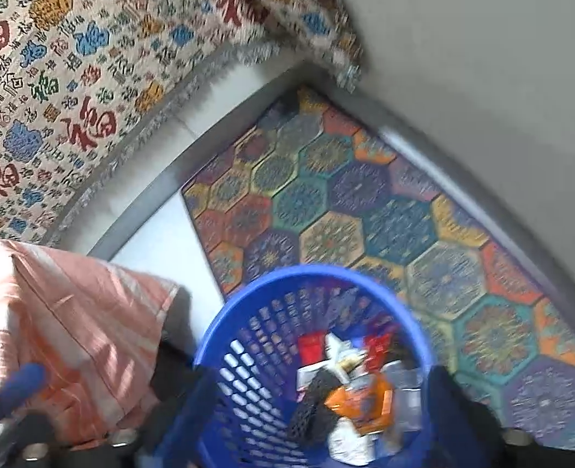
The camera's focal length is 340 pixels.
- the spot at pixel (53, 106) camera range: 0.570 metres
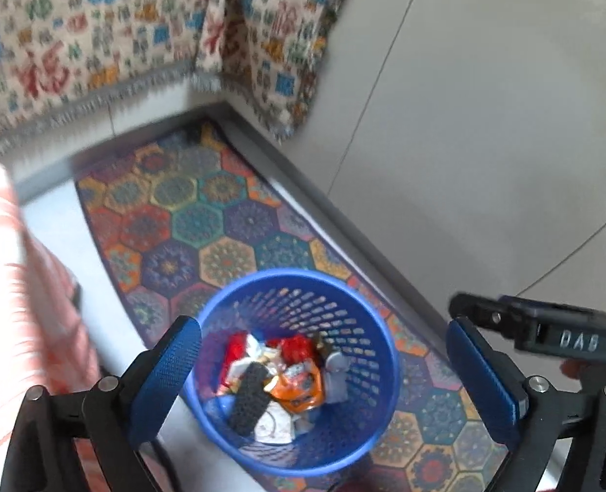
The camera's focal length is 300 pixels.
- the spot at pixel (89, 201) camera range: 0.616 metres
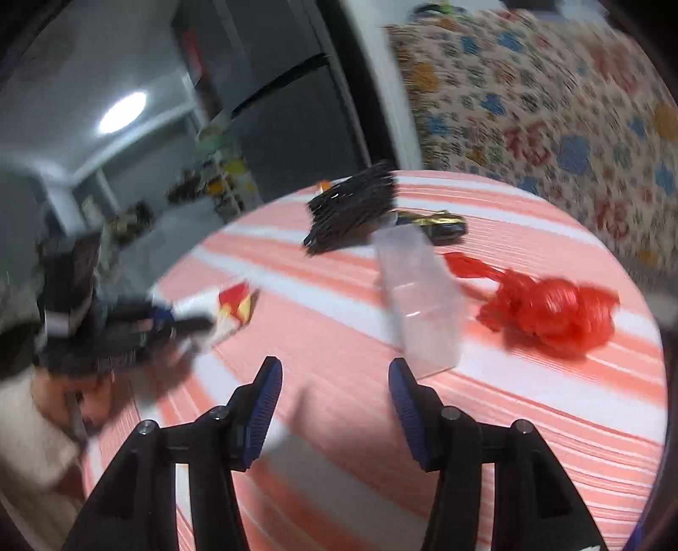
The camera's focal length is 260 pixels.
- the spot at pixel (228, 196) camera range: 1.904 metres
